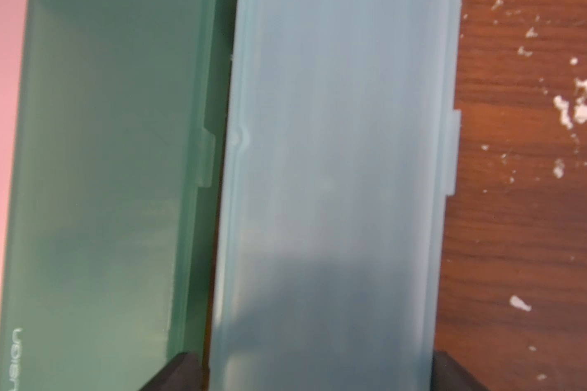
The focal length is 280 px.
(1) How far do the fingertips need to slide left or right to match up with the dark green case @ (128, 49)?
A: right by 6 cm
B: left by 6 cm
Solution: B
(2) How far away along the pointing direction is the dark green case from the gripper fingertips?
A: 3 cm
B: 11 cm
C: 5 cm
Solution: C
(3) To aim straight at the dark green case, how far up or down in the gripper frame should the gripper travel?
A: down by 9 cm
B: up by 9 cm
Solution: B
